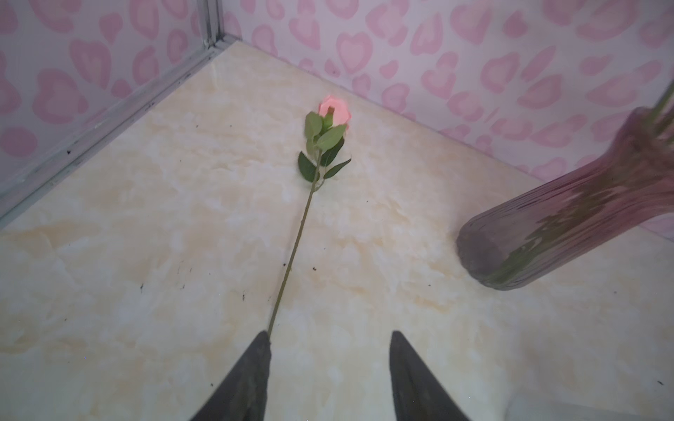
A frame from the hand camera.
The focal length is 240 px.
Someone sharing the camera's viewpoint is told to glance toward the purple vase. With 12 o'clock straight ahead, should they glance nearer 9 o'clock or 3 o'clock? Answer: 3 o'clock
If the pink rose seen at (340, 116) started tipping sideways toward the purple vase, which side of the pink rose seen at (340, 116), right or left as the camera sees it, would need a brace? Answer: Right
